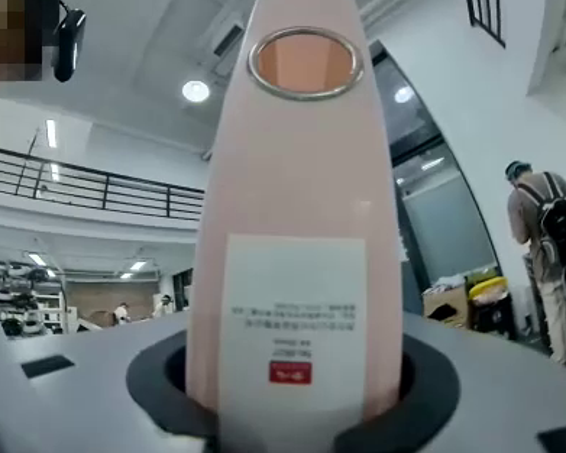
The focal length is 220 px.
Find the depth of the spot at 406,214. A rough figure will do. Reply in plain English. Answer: In this image, the depth of the spot at 406,214 is roughly 2.8 metres.
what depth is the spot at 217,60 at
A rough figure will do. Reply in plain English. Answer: The distance from the camera to the spot at 217,60 is 3.7 metres.
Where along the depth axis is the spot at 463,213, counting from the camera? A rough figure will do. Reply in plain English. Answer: The camera is separated from the spot at 463,213 by 2.2 metres.
